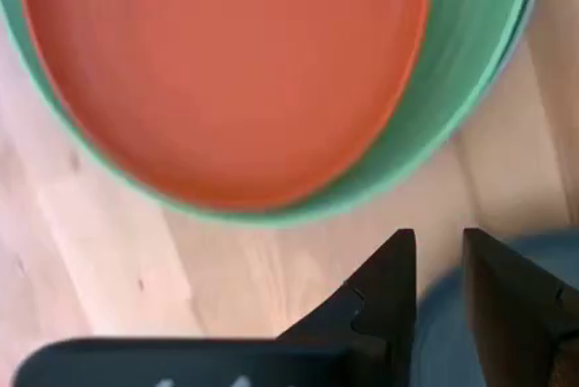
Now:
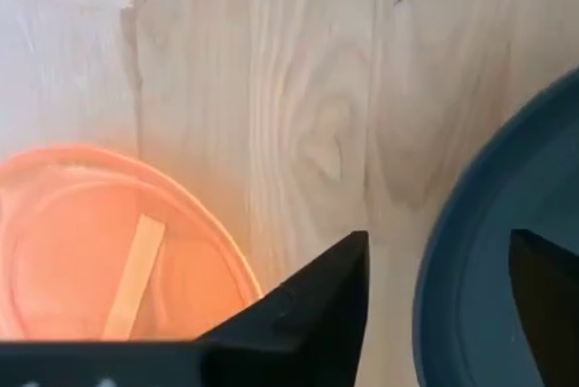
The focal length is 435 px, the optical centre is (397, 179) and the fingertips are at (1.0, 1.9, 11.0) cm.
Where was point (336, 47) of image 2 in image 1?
[308, 288]
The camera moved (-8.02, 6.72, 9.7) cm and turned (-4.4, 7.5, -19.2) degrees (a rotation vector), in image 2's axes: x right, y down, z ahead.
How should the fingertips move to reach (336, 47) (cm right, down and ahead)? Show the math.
Same point in image 1: (308, 288)
Lens distortion: small
Without the rotation = (308, 288) rotated by (4.4, -7.5, 19.2) degrees = (223, 212)
Shift in y = 212 - 47 = 165 px
Pixels from centre = 212 - 179 = 33 px
Depth = (focal length * move down - pixels from centre * move ahead) / shift = (435 * 6.72 - 33 * 9.7) / 165 = (2923.2 - 320.1) / 165 = 2603.1 / 165 = 15.8 cm
Right of the camera = (x - centre x) * depth / focal length = (336 - 397) * 15.8 / 435 = -2.2 cm
Down from the camera = (y - centre y) * depth / focal length = (47 - 179) * 15.8 / 435 = -4.8 cm
Offset = (right, down, depth) - fingertips = (-2.2, -4.8, 15.8) - (1.0, 1.9, 11.0) = (-3.2, -6.7, 4.8) cm
Between the fingers? no
